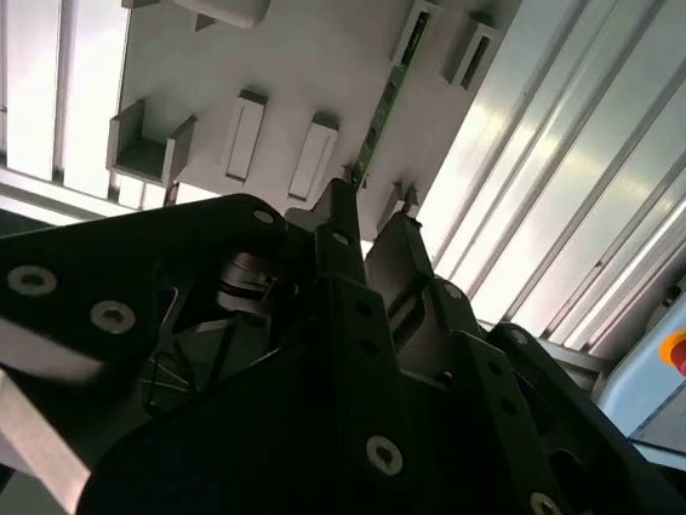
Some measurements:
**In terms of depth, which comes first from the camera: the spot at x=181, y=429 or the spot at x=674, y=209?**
spot at x=181, y=429

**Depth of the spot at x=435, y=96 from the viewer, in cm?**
29.3

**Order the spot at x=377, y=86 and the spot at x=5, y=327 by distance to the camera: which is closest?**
spot at x=5, y=327

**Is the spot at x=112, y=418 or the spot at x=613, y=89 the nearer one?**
spot at x=112, y=418

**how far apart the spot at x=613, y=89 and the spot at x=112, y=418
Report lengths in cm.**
33.0

